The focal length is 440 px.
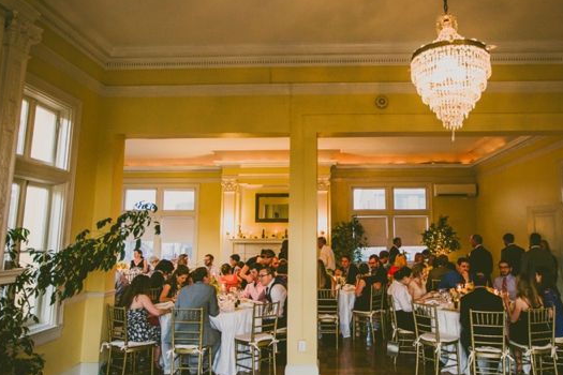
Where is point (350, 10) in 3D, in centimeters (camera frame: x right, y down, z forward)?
(75, -194, 466)

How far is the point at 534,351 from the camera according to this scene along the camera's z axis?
501 cm

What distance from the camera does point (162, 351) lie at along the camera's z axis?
19.5 feet

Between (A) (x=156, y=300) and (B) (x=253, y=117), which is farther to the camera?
(A) (x=156, y=300)

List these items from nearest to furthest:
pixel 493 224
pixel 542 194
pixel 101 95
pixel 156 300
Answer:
pixel 101 95
pixel 156 300
pixel 542 194
pixel 493 224

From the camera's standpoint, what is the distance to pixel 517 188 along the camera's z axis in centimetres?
979

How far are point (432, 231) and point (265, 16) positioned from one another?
910 centimetres

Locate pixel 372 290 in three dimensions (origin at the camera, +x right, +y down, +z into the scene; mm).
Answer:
(1604, 1805, 7637)

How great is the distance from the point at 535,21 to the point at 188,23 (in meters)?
4.03

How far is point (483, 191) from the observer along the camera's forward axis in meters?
12.2

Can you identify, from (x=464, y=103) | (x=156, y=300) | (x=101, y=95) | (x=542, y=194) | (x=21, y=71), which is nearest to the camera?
(x=464, y=103)

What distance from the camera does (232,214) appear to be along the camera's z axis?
12492mm

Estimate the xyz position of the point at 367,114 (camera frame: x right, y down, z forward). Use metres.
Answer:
(1.12, -0.96, 5.58)

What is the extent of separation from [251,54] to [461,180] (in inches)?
366

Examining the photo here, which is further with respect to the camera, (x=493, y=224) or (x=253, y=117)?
(x=493, y=224)

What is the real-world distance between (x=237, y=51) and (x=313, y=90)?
3.68ft

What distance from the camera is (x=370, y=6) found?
457cm

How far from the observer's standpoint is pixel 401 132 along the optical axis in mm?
5551

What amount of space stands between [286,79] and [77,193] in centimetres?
294

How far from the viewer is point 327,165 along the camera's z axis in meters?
12.2

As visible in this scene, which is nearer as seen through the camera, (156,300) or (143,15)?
(143,15)

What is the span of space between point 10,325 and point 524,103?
599 centimetres

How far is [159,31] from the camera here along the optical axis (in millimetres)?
5413
